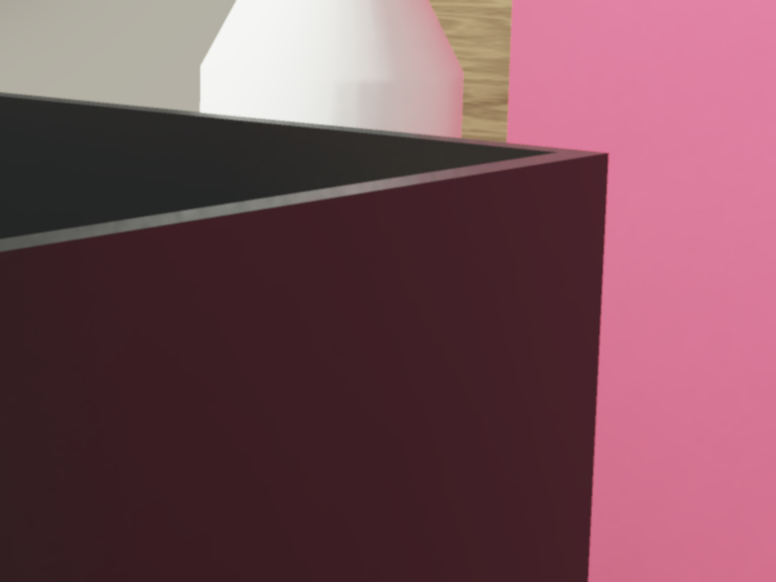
distance camera to the spot at pixel (601,412) - 1050 millimeters
more remote of the spot at pixel (599,411) and the spot at pixel (223,474) - the spot at pixel (599,411)
distance camera to the spot at pixel (260,309) - 438 millimeters
